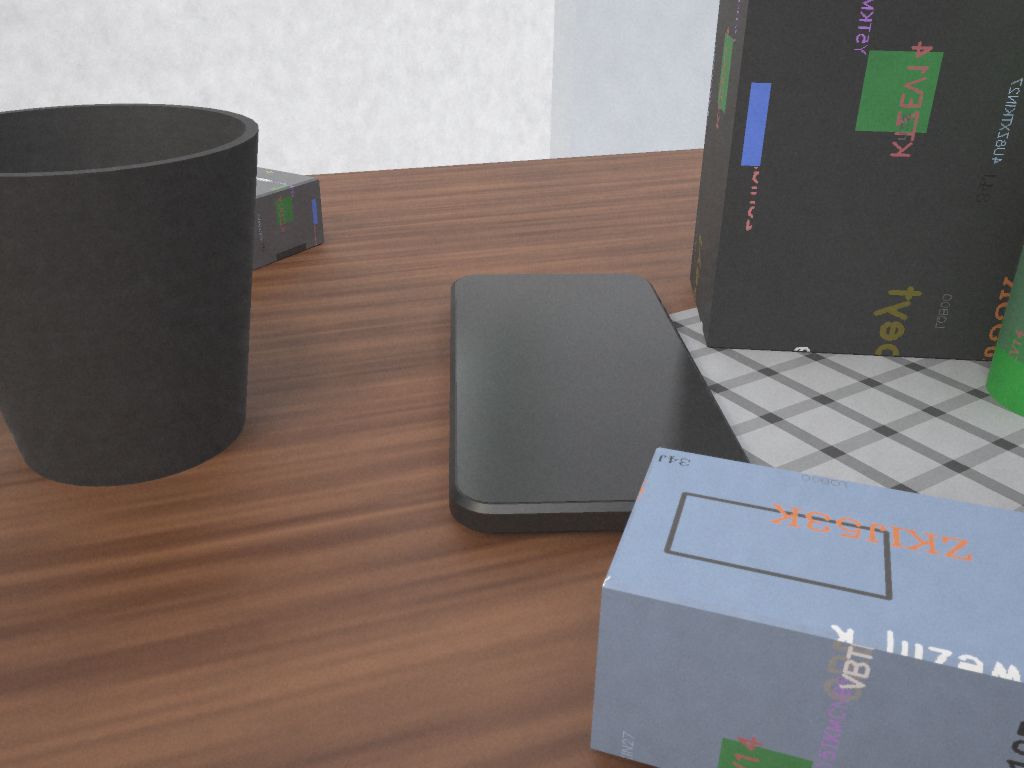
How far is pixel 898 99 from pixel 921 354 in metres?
0.08

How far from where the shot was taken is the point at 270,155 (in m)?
2.97

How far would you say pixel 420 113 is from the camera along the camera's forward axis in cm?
343.2

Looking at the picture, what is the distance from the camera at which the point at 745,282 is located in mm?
289

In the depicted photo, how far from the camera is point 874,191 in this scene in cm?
27.2

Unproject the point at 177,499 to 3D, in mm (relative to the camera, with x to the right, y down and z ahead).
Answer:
(-81, 28, 219)

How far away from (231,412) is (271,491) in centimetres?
2.8

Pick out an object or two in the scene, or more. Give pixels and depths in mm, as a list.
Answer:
- phone (567, 400): 248 mm

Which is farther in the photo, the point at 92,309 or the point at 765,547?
the point at 92,309

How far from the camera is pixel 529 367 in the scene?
0.874 ft

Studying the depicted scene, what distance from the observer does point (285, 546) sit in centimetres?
20.3

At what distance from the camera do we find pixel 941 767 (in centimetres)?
13.1

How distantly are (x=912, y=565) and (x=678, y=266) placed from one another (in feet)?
0.81

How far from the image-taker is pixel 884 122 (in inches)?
10.36

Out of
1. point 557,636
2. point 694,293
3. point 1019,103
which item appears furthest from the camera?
point 694,293

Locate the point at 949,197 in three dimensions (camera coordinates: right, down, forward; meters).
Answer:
(0.131, -0.056, 0.271)

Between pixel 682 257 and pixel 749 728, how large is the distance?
27.2 centimetres

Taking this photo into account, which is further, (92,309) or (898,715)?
(92,309)
